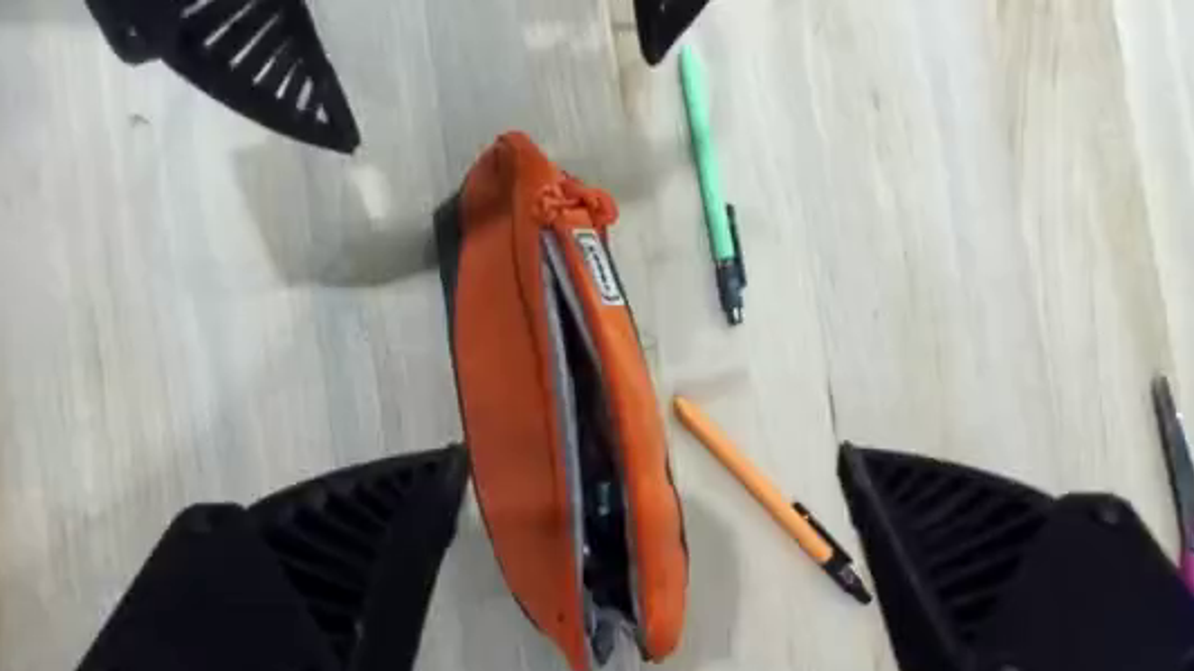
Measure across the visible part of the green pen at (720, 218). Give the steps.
Actual size ~ 14.4 cm
Opposite edges: (690, 49), (739, 320)
Apparent size = sqrt((739 - 690)**2 + (320 - 49)**2) = 275 px
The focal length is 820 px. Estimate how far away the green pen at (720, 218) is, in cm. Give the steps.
Distance = focal length * actual size / apparent size = 820 * 14.4 / 275 = 42.9 cm
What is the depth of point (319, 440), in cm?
37.3
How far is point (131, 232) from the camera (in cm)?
36.0
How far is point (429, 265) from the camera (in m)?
0.390
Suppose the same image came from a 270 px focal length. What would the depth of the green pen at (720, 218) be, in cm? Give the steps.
Distance = focal length * actual size / apparent size = 270 * 14.4 / 275 = 14.1 cm
